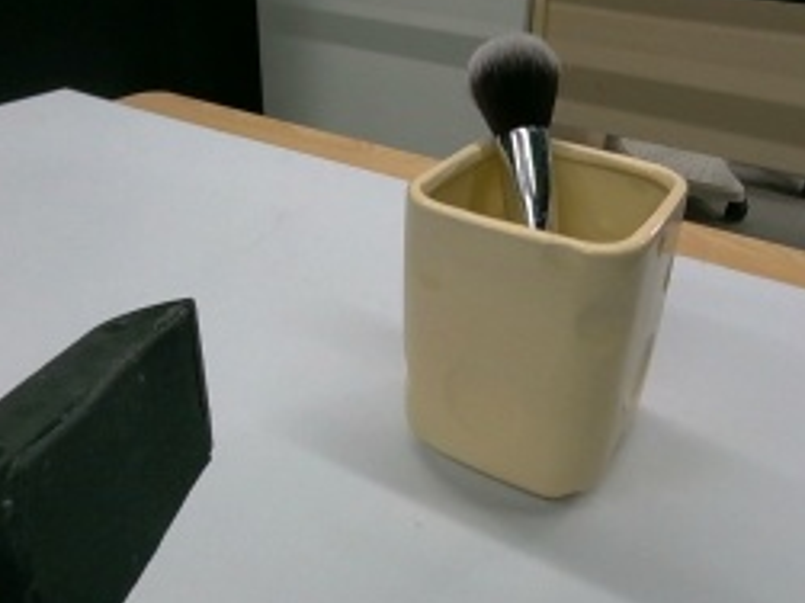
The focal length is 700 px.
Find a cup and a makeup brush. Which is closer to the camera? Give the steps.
Cup: at (533, 306), depth ≈ 21.2 cm
Makeup brush: at (514, 62), depth ≈ 25.3 cm
Compare the depths: 21.2 < 25.3
Closer to the camera: cup
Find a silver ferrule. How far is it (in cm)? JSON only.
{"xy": [524, 145], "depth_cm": 25.7}
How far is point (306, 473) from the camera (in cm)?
26.6
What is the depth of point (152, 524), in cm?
7.7
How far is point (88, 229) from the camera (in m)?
0.427
